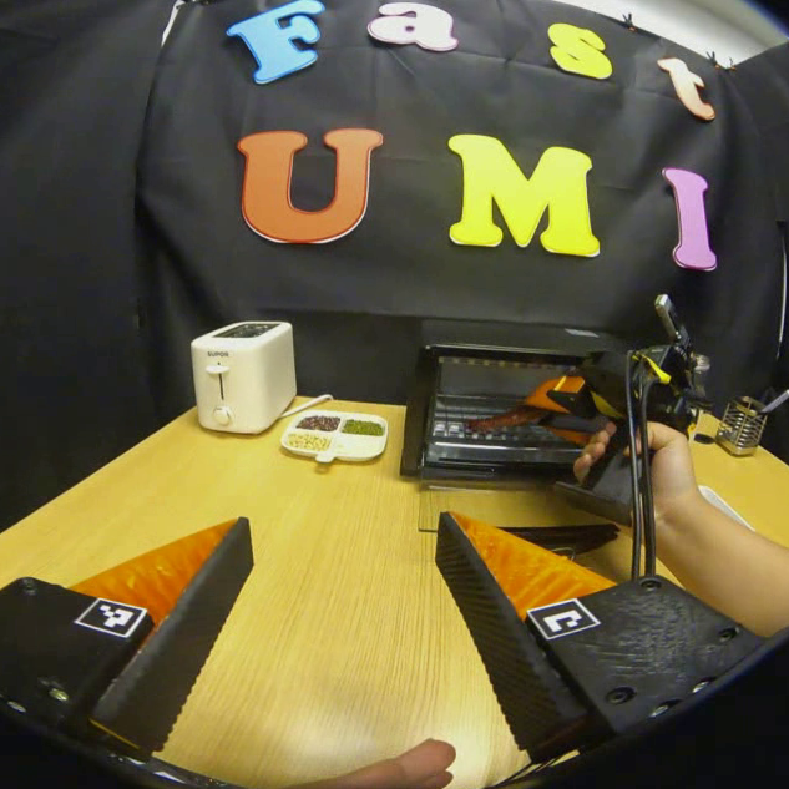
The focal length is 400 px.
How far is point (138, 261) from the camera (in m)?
0.713
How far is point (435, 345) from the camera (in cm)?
42.0
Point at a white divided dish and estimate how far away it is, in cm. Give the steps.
Pixel: (314, 438)
Edge pixels: (281, 436), (387, 436)
Size in pixels = 387 - 281 = 106 px
Real size ≈ 15.2 cm
Depth = focal length * real size / size in pixels = 400 * 15.2 / 106 = 57.4 cm
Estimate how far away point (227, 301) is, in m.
0.760
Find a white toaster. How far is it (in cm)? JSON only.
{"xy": [242, 354], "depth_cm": 51.9}
